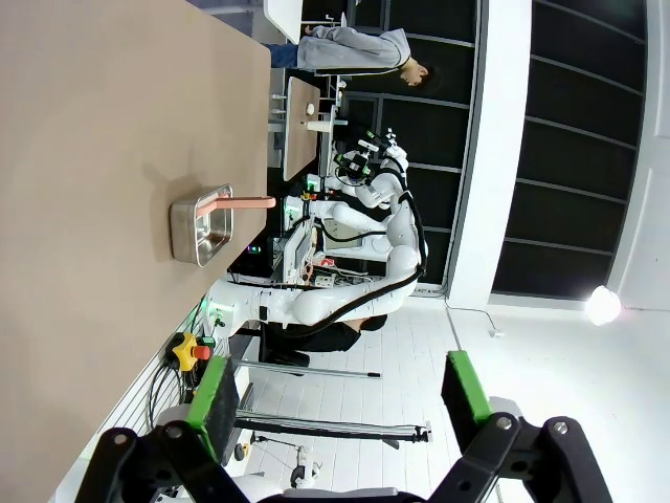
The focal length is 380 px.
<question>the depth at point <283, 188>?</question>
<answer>215.1cm</answer>
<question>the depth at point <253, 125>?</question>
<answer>101.0cm</answer>
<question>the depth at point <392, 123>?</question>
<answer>457.7cm</answer>
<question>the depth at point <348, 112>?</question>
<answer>459.5cm</answer>
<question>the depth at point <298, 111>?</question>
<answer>216.1cm</answer>
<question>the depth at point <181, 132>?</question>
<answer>60.8cm</answer>
